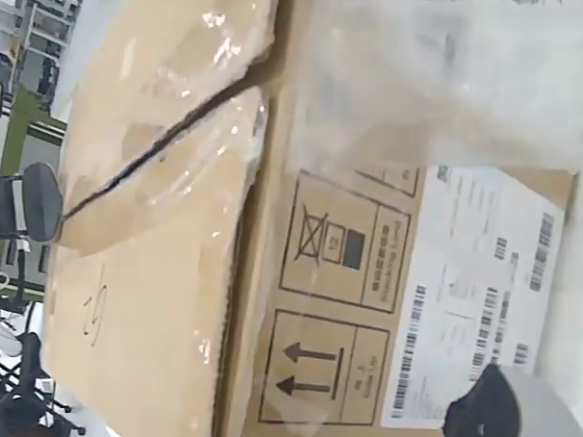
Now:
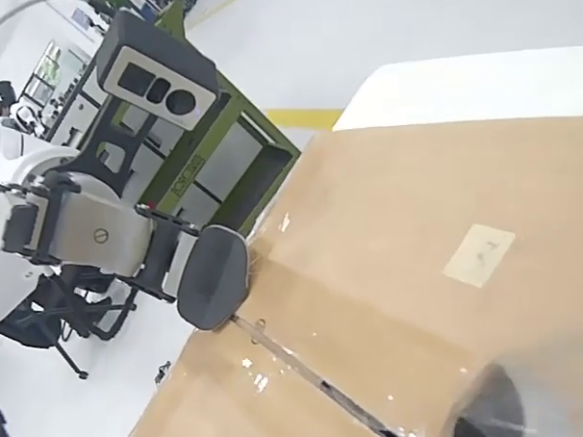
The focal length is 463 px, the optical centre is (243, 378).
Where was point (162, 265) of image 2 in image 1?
[9, 213]
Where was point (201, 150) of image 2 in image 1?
hidden
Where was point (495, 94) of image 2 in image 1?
hidden
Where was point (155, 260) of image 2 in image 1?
[3, 212]
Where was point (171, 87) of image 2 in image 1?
out of view
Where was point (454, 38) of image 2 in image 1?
hidden
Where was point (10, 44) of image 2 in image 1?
out of view
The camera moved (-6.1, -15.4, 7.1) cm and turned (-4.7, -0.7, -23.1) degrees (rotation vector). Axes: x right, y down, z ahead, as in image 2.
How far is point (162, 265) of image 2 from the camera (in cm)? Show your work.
Match in image 1: (9, 213)
Lens distortion: small
Corrected for the turn = (9, 213) rotated by (4.7, 0.7, 23.1) degrees = (100, 89)
Parallax in y = 89 − 265 = -176 px
Pixels from centre = 89 − 378 = -289 px
Depth = (focal length × move down − pixels from centre × move ahead) ÷ parallax = (463 × (-15.4) − (-289) × 7.1) ÷ (-176) = (-7130.2 − (-2051.9)) ÷ (-176) = -5078.3 ÷ (-176) = 28.9 cm
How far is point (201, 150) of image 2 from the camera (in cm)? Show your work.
Match in image 1: hidden, so can't triangulate
Depth ≈ 160.8 cm
